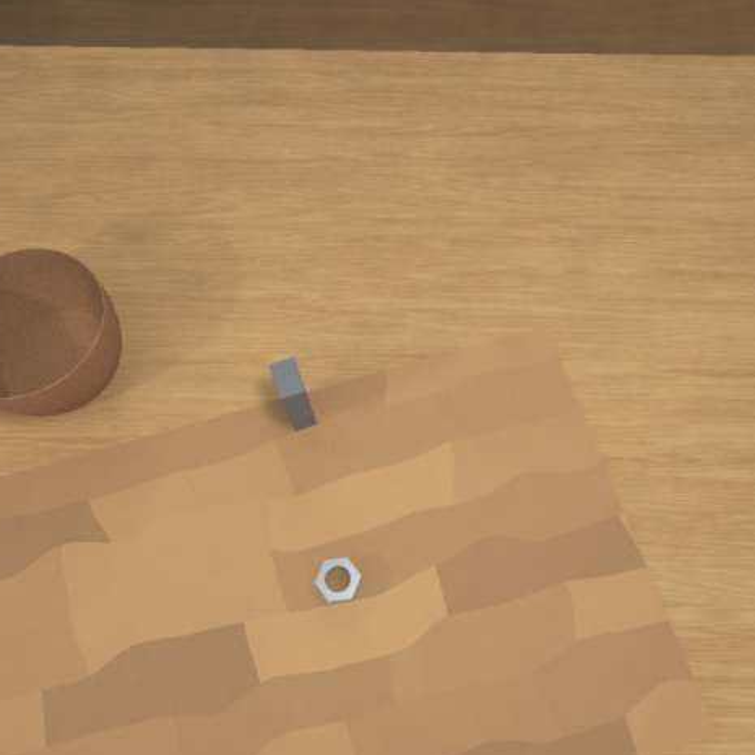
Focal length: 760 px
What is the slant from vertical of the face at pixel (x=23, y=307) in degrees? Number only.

21

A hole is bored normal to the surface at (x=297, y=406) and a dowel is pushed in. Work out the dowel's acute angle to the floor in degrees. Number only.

0

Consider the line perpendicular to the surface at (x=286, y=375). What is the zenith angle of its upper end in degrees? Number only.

0

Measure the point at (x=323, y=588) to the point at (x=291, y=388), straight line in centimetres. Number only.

16

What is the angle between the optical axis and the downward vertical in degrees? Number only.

23

